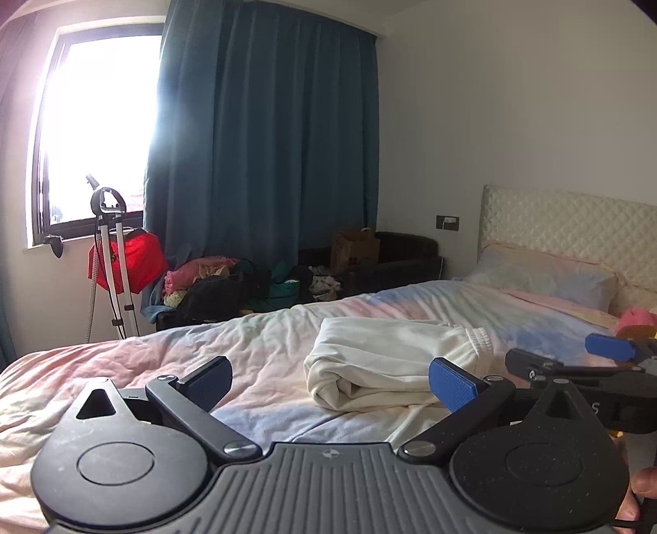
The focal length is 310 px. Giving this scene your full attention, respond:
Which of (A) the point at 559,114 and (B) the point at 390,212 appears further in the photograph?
(B) the point at 390,212

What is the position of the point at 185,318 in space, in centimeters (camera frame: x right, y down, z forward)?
(-62.7, 15.0, 119.4)

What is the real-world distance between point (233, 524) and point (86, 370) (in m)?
0.689

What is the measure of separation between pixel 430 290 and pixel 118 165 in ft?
6.065

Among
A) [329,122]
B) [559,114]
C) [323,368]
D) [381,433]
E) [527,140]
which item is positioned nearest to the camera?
[381,433]

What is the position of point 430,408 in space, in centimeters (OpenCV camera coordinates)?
(16.0, 20.6, 45.5)

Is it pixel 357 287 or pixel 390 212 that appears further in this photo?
pixel 390 212

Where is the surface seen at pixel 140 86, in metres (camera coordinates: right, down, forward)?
(-1.211, -1.242, 1.331)

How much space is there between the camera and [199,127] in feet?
4.850

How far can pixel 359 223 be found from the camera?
7.255ft

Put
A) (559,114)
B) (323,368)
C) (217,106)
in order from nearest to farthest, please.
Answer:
(323,368), (559,114), (217,106)

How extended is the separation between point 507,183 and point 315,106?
52.00 inches

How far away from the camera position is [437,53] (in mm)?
1488

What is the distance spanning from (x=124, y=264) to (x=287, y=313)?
90.2cm

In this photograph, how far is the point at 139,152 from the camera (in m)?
1.461

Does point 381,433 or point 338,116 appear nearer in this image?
point 381,433

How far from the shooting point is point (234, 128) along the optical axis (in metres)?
1.596

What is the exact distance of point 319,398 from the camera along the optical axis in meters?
0.500

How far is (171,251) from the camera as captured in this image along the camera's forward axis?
1532mm

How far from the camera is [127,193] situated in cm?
147.4

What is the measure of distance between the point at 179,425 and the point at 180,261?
5.482 ft

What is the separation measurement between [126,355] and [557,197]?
169.0 centimetres

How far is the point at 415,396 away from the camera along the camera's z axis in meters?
0.482
